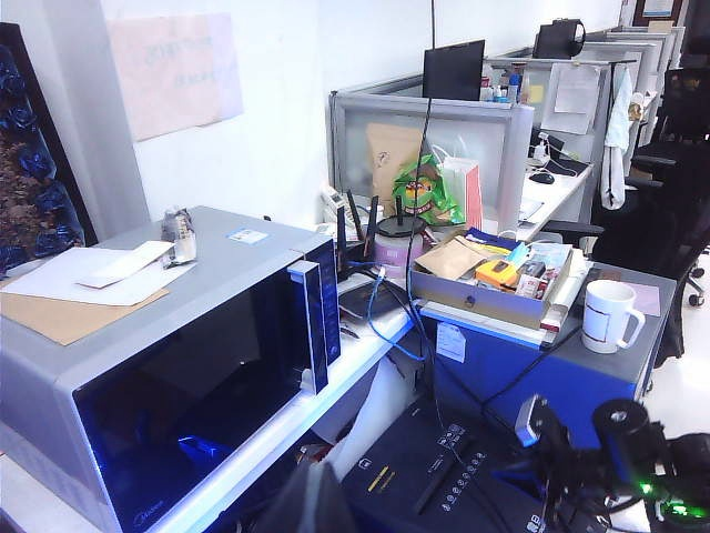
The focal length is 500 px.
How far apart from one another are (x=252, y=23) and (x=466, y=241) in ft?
2.29

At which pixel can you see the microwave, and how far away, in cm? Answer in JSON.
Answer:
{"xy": [166, 323], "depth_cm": 59.7}

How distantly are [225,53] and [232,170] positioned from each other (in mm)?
250

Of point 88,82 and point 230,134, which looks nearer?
point 88,82

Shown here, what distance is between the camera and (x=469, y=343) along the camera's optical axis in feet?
3.51

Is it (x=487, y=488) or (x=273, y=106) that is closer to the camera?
(x=487, y=488)

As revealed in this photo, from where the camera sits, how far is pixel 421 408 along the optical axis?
1170 millimetres

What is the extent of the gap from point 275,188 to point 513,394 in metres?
0.77

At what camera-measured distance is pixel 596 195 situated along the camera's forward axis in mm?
2384

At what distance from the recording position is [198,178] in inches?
43.37

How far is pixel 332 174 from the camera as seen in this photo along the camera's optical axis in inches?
62.35

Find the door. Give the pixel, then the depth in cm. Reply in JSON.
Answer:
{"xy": [189, 400], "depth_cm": 64.7}

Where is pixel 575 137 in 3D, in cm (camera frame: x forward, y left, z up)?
(230.8, -96.2, 59.6)

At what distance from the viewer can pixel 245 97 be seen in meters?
1.16

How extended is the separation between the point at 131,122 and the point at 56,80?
204 mm

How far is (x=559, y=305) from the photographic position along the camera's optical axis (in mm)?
1071

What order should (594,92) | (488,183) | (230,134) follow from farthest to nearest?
(594,92), (488,183), (230,134)

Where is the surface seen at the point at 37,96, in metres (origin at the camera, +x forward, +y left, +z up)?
(0.877, 0.569, 0.299)

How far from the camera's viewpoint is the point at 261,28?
115.8cm
